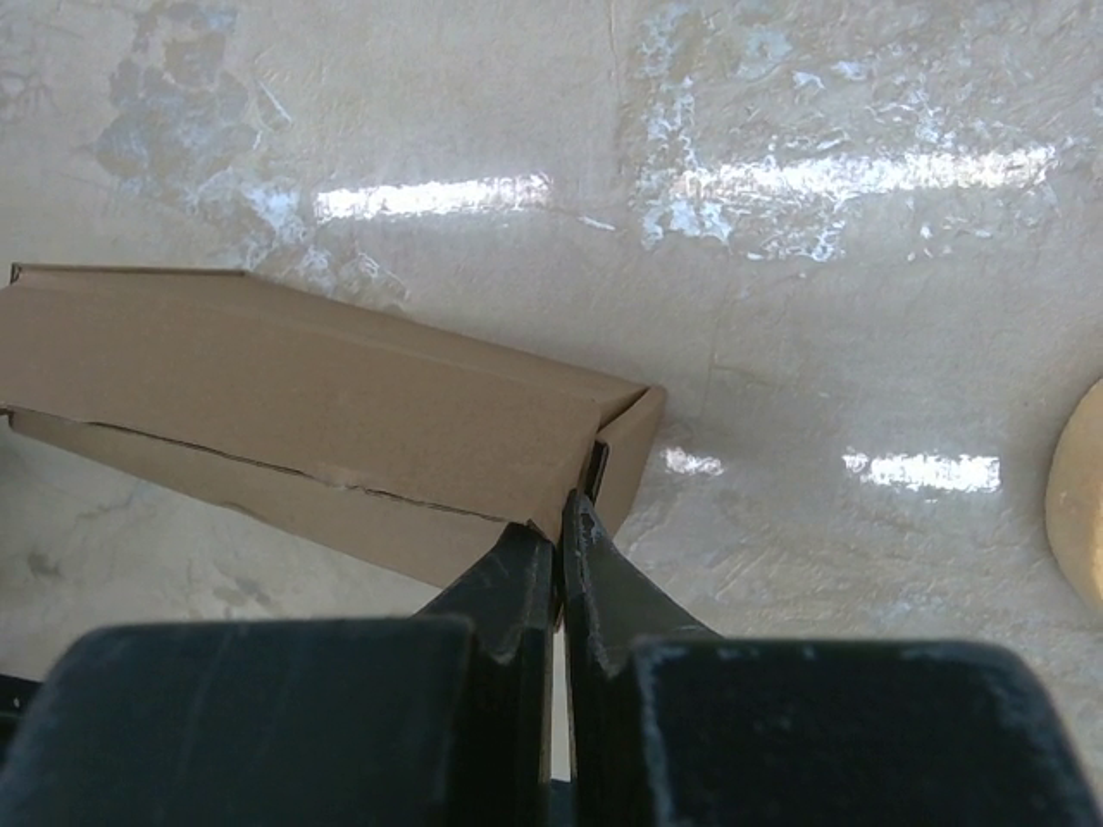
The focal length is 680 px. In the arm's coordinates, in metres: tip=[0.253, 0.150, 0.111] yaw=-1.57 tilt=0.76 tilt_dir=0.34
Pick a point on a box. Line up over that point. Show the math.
Box: at (328, 405)
Where the gripper would land: (631, 442)
Error right in the picture ≈ -0.056 m
Error up in the picture ≈ 0.020 m
Picture right, in the arm's axes = (cos(yaw), sin(yaw)) = (cos(-1.57), sin(-1.57)) = (0.001, -1.000)
Picture up, in the arm's axes = (-sin(yaw), cos(yaw)) = (1.000, 0.001)
Move = error right × picture right + error up × picture up = -0.056 × (0.001, -1.000) + 0.020 × (1.000, 0.001) = (0.020, 0.056) m
Goal = tip + move = (0.253, 0.150) + (0.020, 0.056) = (0.273, 0.206) m
Length of the move = √(0.020² + 0.056²) = 0.059 m
Lined up already (within 0.02 m)? 0.059 ≥ 0.02, so no
